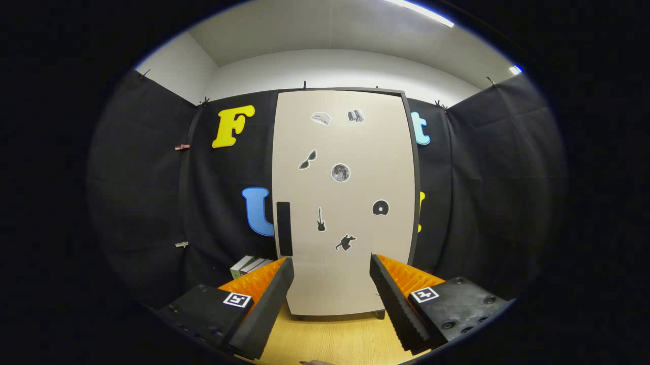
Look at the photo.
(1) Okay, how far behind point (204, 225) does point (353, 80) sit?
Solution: 161 millimetres.
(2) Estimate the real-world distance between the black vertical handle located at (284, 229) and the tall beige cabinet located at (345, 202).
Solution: 148 millimetres.
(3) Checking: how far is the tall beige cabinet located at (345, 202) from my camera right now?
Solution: 342 millimetres.
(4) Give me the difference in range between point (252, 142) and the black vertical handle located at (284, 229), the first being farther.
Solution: 454 millimetres.
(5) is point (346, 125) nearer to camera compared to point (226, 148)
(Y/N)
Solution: Y.
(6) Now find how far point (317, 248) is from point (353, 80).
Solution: 1182 millimetres.
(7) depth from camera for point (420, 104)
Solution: 944 millimetres.
